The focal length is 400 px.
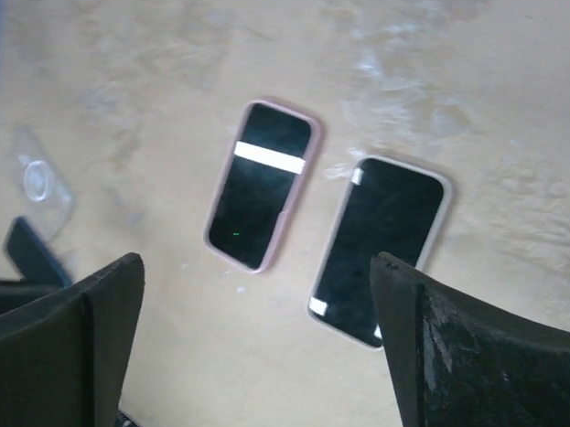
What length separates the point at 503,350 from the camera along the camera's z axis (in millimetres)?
71

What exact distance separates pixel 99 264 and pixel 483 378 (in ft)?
1.598

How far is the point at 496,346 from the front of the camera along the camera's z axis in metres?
0.073

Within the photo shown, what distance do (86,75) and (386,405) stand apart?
47.9cm

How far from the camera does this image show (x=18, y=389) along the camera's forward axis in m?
0.069

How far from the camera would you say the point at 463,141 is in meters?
0.297

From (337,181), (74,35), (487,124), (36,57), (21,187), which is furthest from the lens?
(21,187)

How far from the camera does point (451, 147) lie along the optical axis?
0.988 feet

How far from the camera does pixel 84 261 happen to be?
49.2 centimetres

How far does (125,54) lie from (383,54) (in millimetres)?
285

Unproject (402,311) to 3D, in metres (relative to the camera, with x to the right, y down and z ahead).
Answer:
(0.035, 0.029, 0.119)

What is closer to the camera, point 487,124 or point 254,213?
point 487,124

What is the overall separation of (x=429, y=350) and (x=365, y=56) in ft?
0.904

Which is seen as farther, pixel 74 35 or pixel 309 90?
pixel 74 35

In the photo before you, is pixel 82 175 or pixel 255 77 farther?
pixel 82 175

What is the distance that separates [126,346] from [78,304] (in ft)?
0.129

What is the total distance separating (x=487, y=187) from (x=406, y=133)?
0.230 feet

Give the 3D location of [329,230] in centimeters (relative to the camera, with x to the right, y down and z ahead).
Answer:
(3.8, 1.5, 34.7)

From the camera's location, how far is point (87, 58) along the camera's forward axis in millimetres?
462

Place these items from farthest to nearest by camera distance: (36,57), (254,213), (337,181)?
(36,57) → (254,213) → (337,181)

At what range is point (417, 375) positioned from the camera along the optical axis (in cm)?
10.8

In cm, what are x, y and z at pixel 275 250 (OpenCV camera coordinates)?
(-0.9, 3.5, 37.1)

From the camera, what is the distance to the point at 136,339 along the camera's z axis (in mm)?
463
